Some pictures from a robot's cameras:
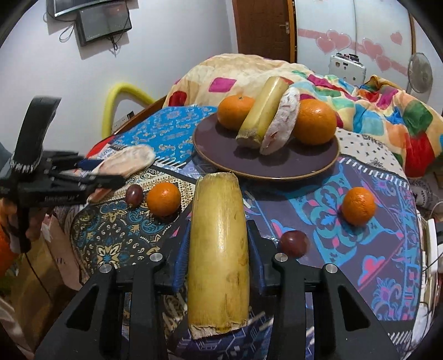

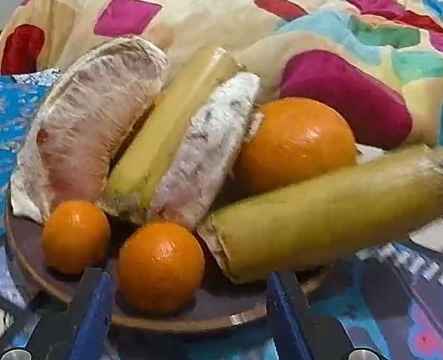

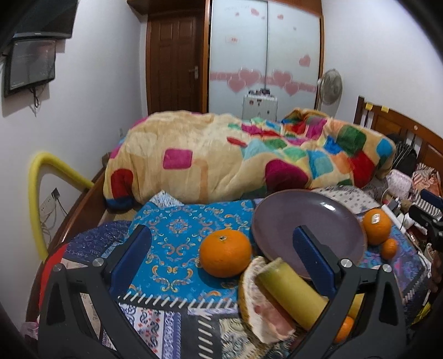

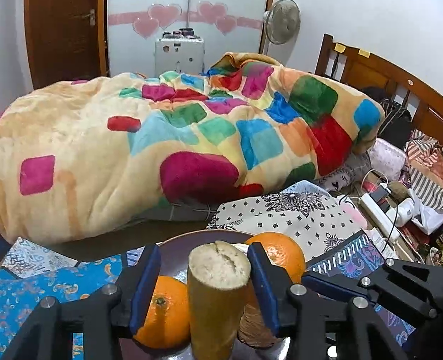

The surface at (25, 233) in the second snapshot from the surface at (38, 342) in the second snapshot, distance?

12.5 centimeters.

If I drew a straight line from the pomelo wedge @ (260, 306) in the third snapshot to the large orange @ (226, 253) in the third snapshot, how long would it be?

7.1 centimeters.

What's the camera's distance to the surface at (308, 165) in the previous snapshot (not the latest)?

54.0 centimeters.

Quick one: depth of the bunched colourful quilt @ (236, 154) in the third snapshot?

54.6 centimeters.

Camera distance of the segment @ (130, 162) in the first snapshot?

20.8 centimeters.

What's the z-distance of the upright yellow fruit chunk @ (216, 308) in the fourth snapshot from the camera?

9.3 centimeters.

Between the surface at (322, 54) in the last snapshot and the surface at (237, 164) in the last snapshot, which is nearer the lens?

The surface at (237, 164) in the last snapshot.

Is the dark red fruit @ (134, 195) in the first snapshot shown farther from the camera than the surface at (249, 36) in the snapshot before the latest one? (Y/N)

N.

